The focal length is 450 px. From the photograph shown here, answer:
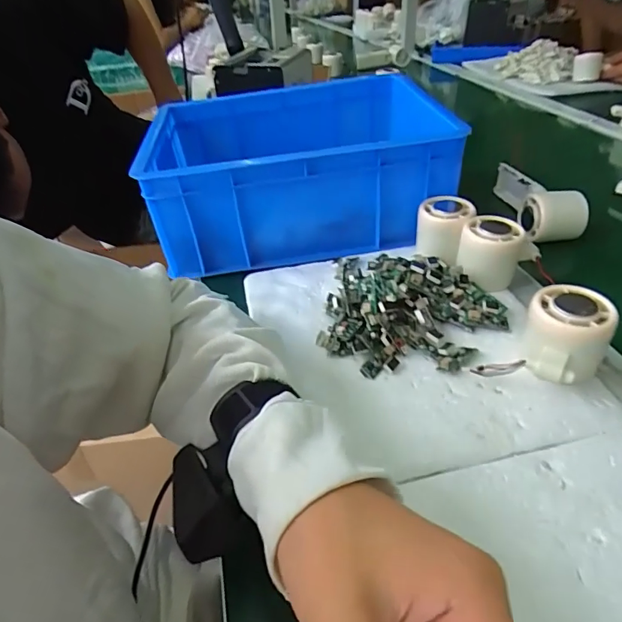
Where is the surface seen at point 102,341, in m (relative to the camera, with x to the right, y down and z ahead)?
(-0.122, 0.018, 0.266)

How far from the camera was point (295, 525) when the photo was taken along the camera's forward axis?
0.18m

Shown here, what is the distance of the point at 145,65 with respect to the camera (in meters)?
0.90

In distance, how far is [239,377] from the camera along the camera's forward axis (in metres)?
0.26

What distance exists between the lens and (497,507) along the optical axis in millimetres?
275

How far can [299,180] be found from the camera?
17.93 inches

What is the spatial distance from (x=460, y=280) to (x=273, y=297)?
0.18m

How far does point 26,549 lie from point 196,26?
7.338ft

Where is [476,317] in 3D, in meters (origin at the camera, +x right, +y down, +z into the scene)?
(0.142, 0.005, 0.392)

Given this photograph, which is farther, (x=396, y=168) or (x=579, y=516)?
(x=396, y=168)

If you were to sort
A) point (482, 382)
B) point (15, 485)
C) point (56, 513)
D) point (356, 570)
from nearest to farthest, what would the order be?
point (356, 570), point (15, 485), point (56, 513), point (482, 382)

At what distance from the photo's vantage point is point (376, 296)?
1.292 ft

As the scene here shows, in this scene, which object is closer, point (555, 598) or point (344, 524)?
point (344, 524)

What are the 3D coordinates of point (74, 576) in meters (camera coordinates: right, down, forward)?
(-0.123, 0.139, 0.237)

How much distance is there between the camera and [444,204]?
46.9 centimetres

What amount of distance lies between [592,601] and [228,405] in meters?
0.21

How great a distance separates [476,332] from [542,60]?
98.7 centimetres

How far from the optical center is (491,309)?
15.44 inches

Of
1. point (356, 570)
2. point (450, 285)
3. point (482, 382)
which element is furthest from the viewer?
point (450, 285)

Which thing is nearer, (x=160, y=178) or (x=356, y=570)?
(x=356, y=570)

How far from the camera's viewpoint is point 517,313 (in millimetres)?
416

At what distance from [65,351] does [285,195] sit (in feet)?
0.93

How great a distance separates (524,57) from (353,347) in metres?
1.11
